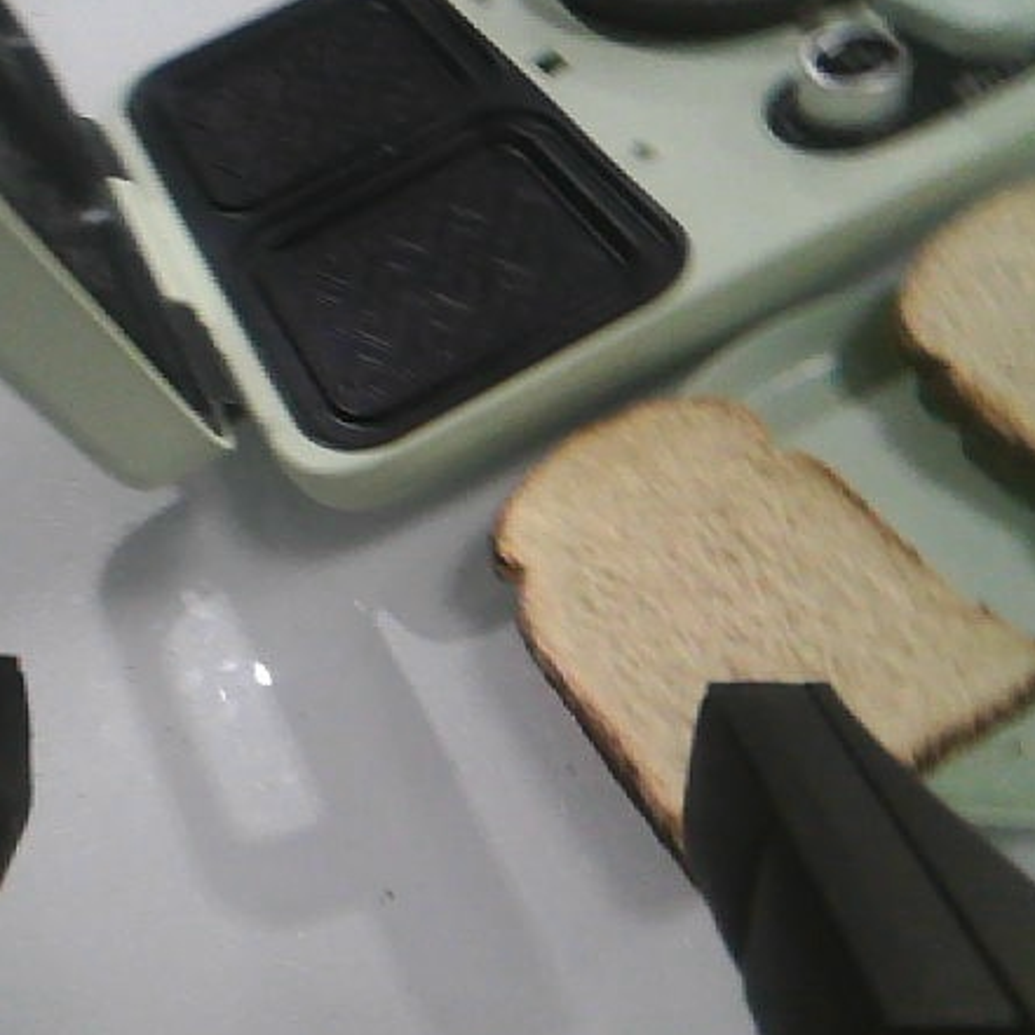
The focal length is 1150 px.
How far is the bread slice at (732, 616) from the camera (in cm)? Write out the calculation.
Physical size ~ 10.6 cm
Edges: (582, 723), (876, 516)
Size in the image = sqrt((876 - 582)**2 + (723 - 516)**2) = 360 px
Depth = focal length * physical size / size in the image = 1150 * 10.6 / 360 = 33.9 cm
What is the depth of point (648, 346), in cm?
36.7
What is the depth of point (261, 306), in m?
0.403
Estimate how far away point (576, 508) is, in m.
0.350
